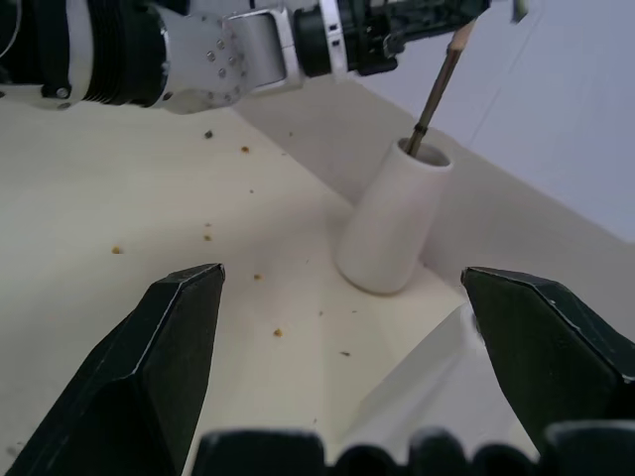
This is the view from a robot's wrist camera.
(1) The spot at (59, 18) is how far from the camera in inches?
Solution: 6.6
(2) Tell me how far into the scene the spot at (487, 305) sits, measured from the camera. In inches, please.
Solution: 3.6
(3) How far is the spot at (278, 67) beyond the spot at (159, 361) as seen from the camera in inches?
Solution: 8.3
(4) From where this photo was taken, how far away is the spot at (534, 432) in inches?
Solution: 3.0
(5) Depth reading at the spot at (390, 37) in inches?
Solution: 10.3
